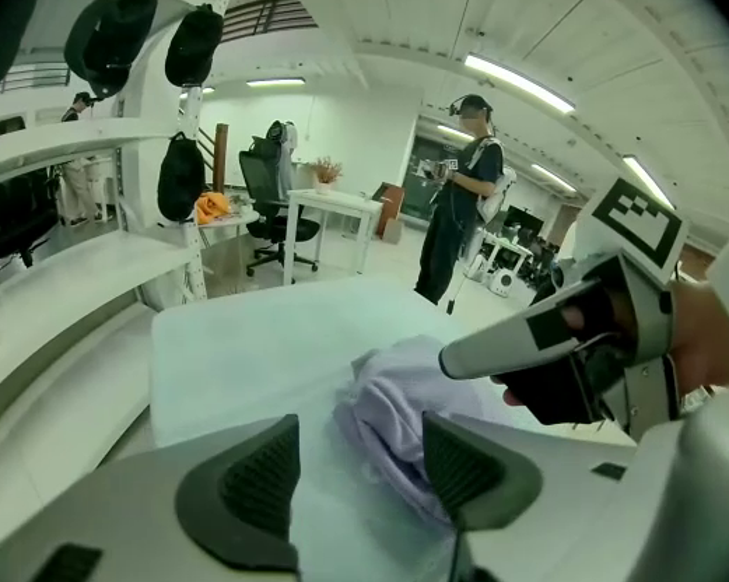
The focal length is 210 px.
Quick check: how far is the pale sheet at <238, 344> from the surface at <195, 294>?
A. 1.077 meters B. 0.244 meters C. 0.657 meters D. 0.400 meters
C. 0.657 meters

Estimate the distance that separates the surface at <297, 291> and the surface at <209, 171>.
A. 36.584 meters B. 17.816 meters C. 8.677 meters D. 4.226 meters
D. 4.226 meters

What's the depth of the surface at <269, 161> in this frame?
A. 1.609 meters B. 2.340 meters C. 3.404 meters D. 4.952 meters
A. 1.609 meters

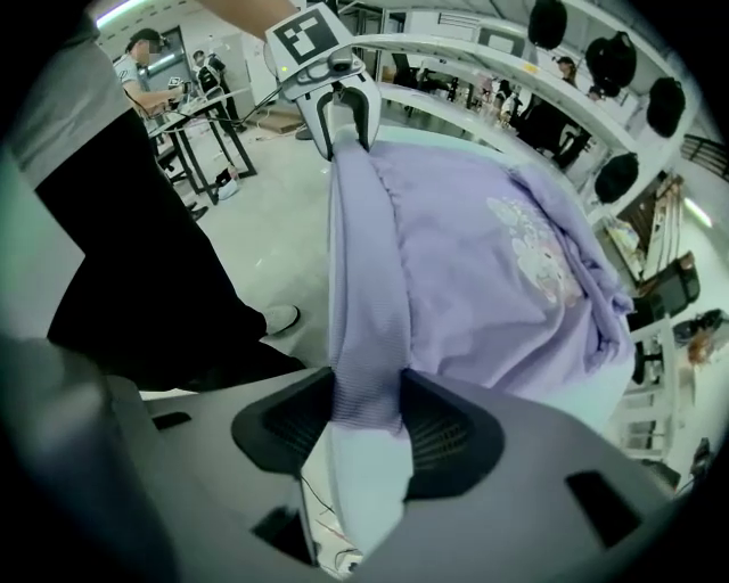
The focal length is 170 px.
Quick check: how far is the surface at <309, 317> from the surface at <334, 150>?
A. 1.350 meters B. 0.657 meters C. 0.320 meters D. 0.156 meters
B. 0.657 meters

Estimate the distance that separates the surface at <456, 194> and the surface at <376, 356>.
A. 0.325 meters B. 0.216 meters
B. 0.216 meters

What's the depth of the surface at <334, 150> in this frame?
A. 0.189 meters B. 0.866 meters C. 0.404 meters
A. 0.189 meters

